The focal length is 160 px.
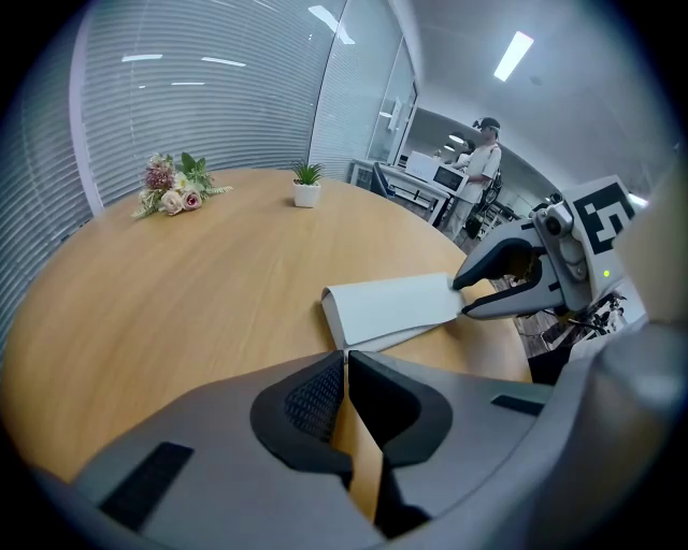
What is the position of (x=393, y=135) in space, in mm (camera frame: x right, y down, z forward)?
(823, -2253, 2100)

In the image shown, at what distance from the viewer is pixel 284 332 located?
0.129 m

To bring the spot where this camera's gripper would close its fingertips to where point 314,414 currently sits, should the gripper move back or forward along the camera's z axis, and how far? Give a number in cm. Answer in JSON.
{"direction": "back", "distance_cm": 4.3}

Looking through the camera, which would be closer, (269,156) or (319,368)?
(319,368)

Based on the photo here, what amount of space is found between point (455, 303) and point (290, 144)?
1.060 m

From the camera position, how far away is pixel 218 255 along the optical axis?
0.562 ft

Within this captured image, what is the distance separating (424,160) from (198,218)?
1.922 metres

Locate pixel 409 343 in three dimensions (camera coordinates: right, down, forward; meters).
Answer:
(0.065, 0.068, 0.147)

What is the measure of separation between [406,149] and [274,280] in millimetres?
4975

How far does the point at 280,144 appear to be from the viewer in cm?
69.6

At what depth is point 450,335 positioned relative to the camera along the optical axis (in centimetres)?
16.4

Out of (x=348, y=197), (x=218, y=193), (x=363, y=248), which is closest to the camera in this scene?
(x=363, y=248)

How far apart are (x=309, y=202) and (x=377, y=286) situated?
0.818ft

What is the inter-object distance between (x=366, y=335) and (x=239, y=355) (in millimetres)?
103

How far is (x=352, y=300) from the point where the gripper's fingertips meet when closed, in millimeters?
43

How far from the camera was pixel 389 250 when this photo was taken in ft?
0.876

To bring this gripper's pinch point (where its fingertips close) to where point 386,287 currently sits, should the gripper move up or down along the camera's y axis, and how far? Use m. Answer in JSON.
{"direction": "up", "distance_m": 0.041}

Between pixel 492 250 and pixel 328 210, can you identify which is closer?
pixel 492 250

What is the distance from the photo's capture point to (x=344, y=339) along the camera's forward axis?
12.7 cm

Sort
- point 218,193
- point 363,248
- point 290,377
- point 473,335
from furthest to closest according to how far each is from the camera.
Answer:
point 218,193
point 363,248
point 473,335
point 290,377

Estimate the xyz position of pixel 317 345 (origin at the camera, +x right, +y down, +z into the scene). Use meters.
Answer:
(-0.021, 0.059, 0.128)

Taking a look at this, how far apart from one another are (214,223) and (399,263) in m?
0.302

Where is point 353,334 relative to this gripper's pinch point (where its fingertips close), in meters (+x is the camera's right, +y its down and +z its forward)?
(0.000, -0.004, 0.019)

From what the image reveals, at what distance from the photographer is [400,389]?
6.0 centimetres

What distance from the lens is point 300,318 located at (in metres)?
0.142

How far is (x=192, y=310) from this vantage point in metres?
0.116

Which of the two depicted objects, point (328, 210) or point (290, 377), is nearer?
point (290, 377)
